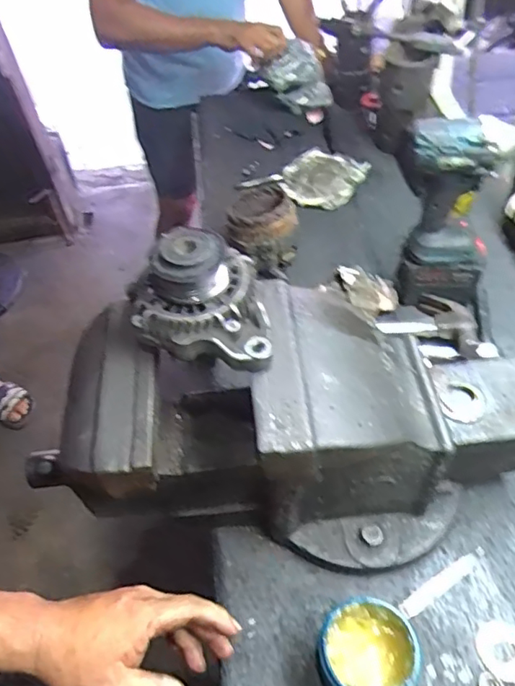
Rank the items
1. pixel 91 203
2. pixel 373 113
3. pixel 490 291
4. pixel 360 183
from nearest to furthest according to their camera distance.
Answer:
1. pixel 490 291
2. pixel 360 183
3. pixel 373 113
4. pixel 91 203

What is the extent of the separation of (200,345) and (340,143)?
809 millimetres

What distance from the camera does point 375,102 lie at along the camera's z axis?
117.1 centimetres

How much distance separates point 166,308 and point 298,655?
0.402 m

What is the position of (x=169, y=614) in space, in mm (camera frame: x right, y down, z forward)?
(-72, 221, 452)

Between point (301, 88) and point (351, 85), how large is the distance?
0.408 ft

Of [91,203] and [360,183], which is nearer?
[360,183]

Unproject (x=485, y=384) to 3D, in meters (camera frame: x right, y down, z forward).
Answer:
(0.248, 0.046, 0.613)

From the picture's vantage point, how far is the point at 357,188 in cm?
106.5

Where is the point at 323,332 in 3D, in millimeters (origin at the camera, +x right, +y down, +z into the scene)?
(64, -10, 544)

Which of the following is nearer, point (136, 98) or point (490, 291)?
point (490, 291)

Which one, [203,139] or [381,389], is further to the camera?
[203,139]

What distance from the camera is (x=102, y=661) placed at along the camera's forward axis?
431mm

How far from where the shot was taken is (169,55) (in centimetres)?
125.5

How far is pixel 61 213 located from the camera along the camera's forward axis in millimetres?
2174

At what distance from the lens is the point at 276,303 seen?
547 mm

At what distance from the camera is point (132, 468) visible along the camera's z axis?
0.452 metres

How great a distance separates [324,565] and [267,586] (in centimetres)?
7.1

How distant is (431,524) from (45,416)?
1410mm

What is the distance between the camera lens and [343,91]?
1.249 meters

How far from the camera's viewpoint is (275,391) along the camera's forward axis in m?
0.486

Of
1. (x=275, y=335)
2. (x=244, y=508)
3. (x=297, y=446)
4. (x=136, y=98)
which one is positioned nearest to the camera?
(x=297, y=446)

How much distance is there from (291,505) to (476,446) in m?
0.200
